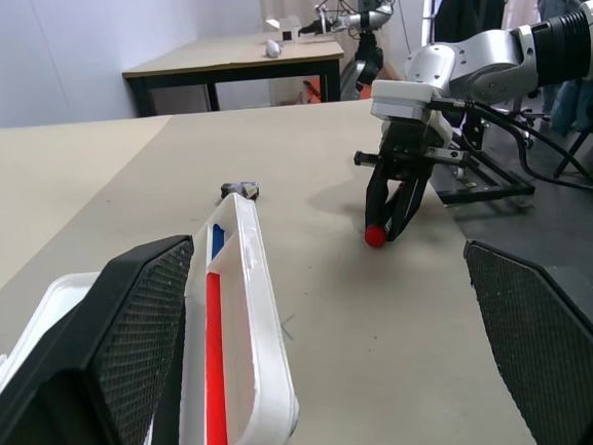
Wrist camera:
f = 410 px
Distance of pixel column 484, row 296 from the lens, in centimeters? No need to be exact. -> Around 9 centimeters
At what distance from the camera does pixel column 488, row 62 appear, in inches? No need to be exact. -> Around 13 inches
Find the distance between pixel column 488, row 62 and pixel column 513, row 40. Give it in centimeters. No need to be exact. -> Around 3 centimeters
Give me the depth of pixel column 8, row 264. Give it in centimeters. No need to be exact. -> Around 36 centimeters
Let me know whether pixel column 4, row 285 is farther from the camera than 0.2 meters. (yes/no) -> Yes
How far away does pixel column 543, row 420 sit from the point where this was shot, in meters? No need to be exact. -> Around 0.07 meters
